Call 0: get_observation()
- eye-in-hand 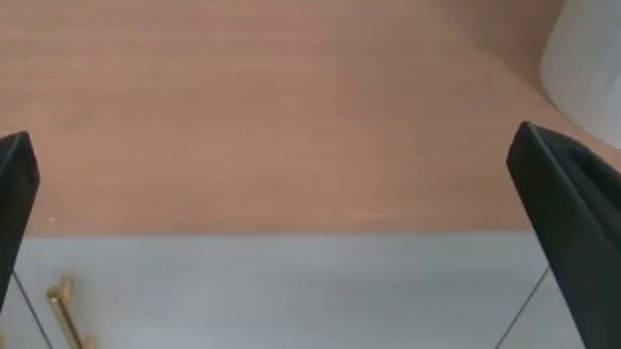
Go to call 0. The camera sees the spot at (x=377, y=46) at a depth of fifty-five centimetres.
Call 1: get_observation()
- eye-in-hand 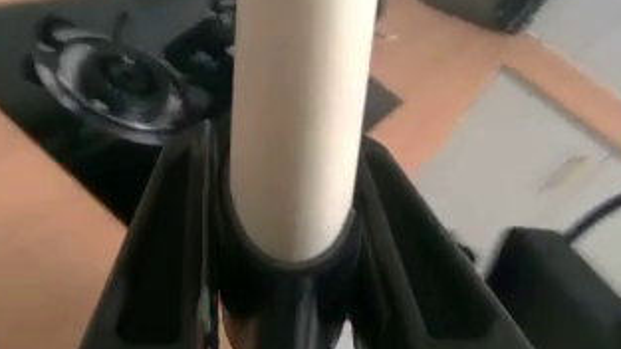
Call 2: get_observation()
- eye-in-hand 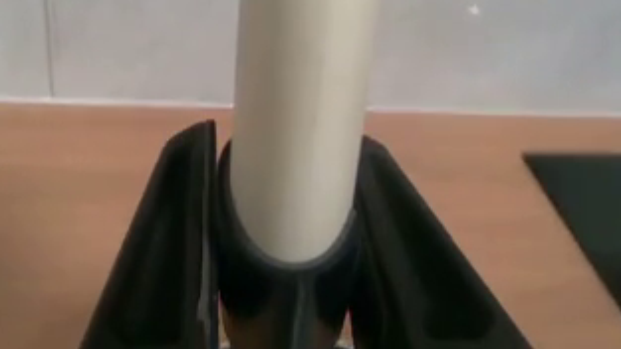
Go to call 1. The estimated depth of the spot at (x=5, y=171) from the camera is fifty-five centimetres.
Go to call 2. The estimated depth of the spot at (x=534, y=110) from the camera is seventy-four centimetres.
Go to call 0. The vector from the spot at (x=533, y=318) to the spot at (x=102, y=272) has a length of thirty-four centimetres.
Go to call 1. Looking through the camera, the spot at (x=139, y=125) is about sixty-eight centimetres away.
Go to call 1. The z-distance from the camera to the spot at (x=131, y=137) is sixty-seven centimetres.
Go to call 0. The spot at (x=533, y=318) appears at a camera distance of fifty-five centimetres.
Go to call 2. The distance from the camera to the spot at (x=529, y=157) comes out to sixty-five centimetres.
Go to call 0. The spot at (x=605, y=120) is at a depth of forty-eight centimetres.
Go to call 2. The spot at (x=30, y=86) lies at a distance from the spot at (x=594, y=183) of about fifty-three centimetres.
